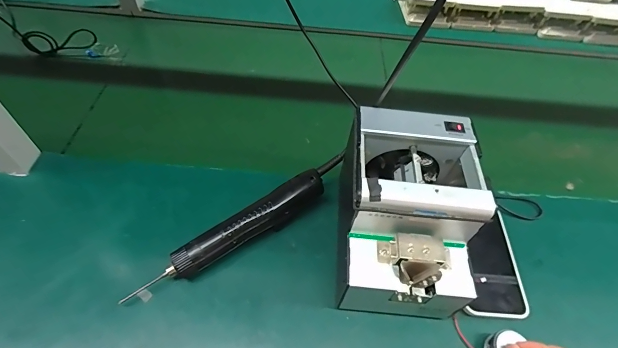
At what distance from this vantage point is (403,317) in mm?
382

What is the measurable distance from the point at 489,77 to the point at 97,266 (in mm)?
889

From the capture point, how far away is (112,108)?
1.903 ft

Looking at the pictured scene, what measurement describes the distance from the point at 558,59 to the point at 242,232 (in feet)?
2.72

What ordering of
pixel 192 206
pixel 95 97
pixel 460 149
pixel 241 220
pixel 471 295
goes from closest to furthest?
pixel 471 295, pixel 460 149, pixel 241 220, pixel 192 206, pixel 95 97

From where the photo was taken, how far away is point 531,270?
0.43 meters

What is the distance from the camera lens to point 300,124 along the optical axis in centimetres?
56.4

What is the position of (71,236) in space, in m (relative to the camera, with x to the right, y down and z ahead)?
(-0.287, 0.076, 0.414)

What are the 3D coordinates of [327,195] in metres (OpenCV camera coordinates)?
(0.026, 0.030, 0.479)

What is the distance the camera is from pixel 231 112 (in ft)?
1.95

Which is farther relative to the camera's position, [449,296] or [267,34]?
[267,34]

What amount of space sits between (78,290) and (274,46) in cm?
60.8

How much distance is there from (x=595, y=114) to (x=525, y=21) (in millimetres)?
284

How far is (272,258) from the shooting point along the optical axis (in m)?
0.41

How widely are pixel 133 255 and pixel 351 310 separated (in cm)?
26.6

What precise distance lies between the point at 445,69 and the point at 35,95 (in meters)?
0.86

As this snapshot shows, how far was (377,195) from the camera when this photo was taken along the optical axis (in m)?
0.31

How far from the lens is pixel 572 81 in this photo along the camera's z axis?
0.79m

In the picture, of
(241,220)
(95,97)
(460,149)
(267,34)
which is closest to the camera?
(460,149)

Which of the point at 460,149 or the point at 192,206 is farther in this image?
the point at 192,206

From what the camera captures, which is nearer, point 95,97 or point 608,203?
point 608,203

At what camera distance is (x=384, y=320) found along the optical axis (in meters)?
0.38

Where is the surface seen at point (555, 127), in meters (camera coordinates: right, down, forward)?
(0.430, -0.080, 0.598)
